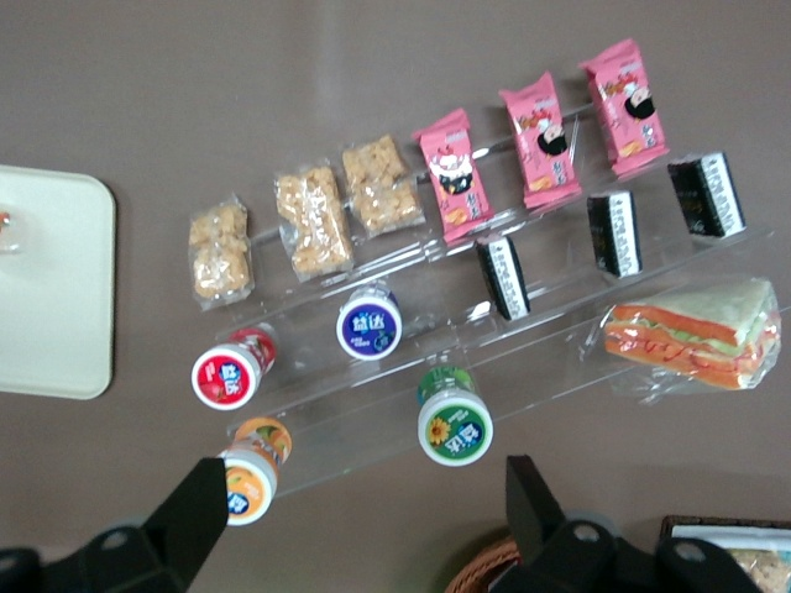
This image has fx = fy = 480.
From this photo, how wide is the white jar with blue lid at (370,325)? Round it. ~6 cm
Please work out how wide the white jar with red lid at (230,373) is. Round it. ~5 cm
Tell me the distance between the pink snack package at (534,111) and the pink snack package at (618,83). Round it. ~9 cm
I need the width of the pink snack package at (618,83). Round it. ~5 cm
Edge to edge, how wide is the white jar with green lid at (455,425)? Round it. ~5 cm
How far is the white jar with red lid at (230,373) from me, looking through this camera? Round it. ~41 cm
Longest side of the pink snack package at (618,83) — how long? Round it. ~12 cm
